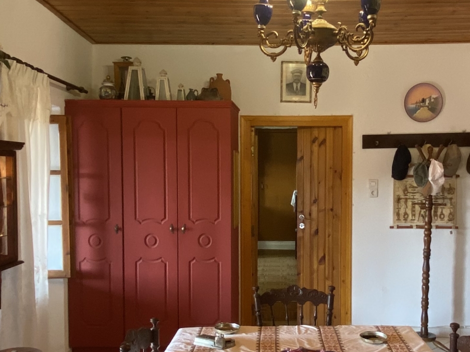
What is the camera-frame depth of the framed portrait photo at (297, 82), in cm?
474.6
